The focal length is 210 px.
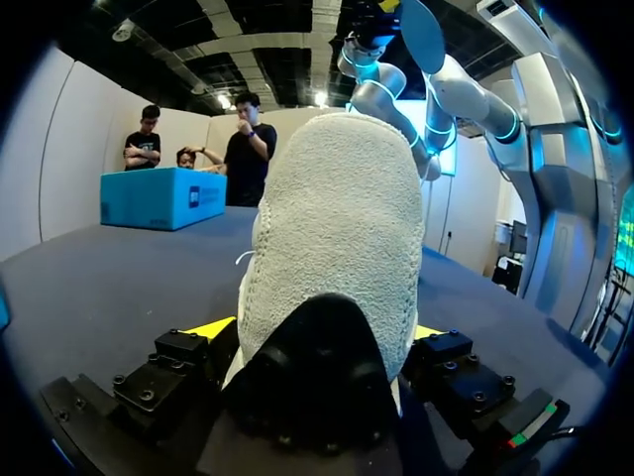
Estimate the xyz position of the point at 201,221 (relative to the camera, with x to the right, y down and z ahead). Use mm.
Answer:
(-317, -60, 523)

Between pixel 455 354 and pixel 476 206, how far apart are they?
2844 millimetres

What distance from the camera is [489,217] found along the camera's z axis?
202.0 centimetres

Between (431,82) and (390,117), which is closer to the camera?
(431,82)

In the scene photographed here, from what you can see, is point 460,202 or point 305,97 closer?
point 460,202

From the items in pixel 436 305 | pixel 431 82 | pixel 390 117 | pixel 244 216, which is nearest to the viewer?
pixel 436 305

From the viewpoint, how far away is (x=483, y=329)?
147 mm

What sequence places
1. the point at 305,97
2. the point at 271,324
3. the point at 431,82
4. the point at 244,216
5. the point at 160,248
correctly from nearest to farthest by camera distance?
the point at 271,324, the point at 160,248, the point at 431,82, the point at 244,216, the point at 305,97

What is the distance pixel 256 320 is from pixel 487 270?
10.440ft

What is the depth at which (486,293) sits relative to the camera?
23.9 centimetres

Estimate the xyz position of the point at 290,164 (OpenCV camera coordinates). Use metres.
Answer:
(-0.010, -0.031, 0.079)

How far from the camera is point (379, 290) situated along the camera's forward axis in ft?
0.219

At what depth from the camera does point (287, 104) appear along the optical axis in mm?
4588

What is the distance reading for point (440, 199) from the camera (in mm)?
2115

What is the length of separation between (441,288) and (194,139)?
302.0cm

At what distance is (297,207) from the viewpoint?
0.075 meters

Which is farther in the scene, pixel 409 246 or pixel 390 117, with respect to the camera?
pixel 390 117

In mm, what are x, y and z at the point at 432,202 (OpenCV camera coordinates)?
(1364, -468, 2140)

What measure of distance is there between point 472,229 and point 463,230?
0.149 metres

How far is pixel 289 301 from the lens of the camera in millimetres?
66

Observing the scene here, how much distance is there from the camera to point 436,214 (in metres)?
2.157

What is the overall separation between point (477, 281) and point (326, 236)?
14.56 inches

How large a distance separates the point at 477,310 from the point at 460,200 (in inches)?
99.06
